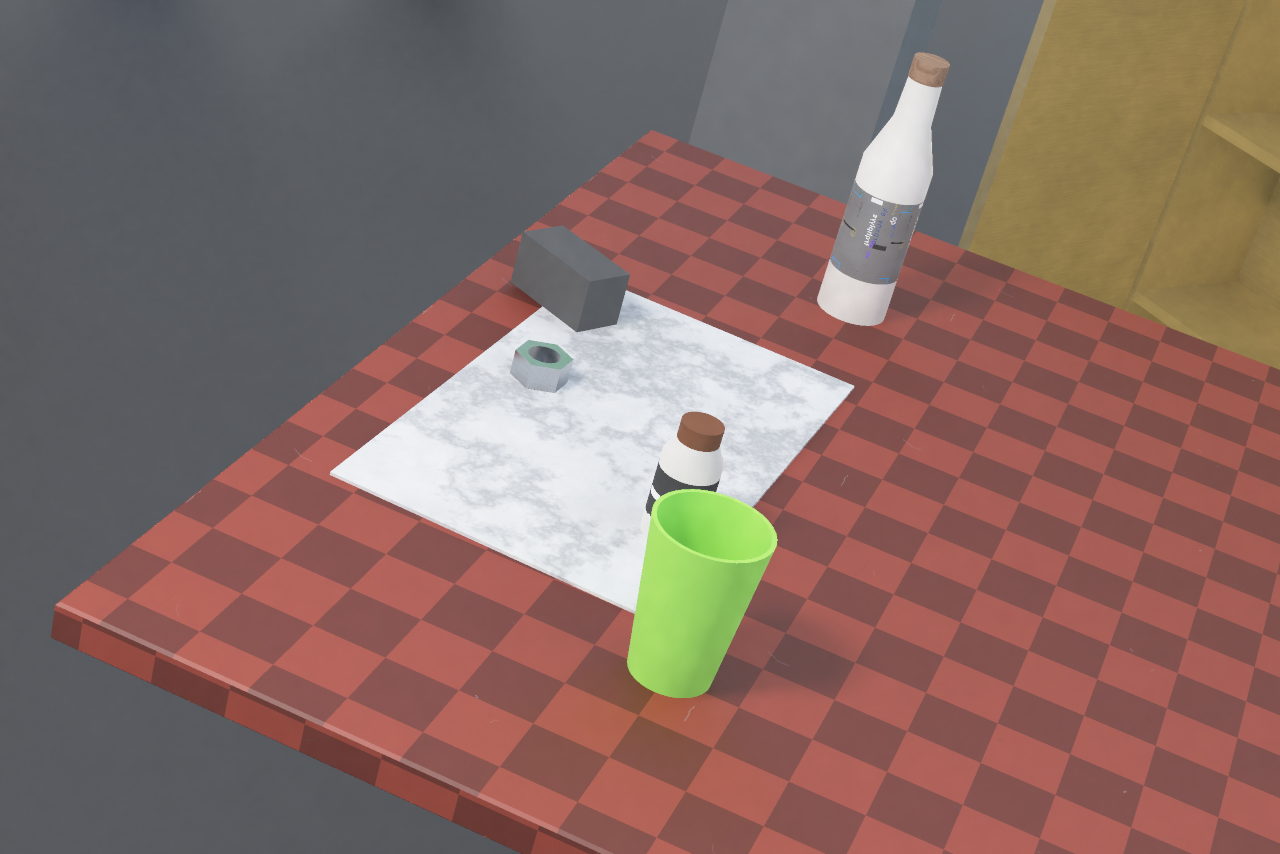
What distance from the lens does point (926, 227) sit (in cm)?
381.4

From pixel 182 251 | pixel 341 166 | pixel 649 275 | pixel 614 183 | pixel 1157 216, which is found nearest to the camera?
pixel 649 275

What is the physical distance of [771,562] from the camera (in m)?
1.540

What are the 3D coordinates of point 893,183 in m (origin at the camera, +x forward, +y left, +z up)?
(1.838, -0.208, 0.199)

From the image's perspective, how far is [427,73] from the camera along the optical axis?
151.96 inches

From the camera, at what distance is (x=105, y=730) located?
219.5 centimetres

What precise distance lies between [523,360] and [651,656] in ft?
1.181

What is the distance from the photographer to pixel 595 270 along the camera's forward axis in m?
1.755

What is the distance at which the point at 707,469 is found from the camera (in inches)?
58.74

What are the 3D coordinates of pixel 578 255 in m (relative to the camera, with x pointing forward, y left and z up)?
(1.771, 0.049, 0.135)

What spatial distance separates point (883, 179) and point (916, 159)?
0.102ft

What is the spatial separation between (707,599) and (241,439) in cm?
147.6

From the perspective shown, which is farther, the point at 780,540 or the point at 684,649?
the point at 780,540

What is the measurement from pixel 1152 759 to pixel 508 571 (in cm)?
43.3

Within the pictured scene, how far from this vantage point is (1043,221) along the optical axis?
2382mm

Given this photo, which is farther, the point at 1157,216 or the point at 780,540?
the point at 1157,216

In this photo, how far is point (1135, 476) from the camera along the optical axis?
1.786 metres
